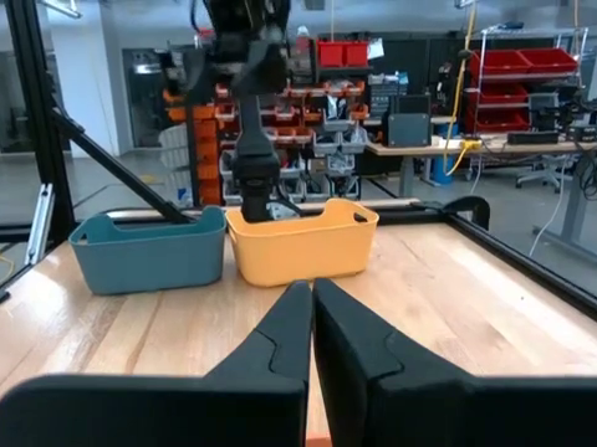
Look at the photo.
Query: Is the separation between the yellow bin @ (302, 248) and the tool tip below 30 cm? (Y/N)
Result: N.
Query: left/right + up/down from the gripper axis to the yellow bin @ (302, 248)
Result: Right 3.5 cm, down 16.5 cm.
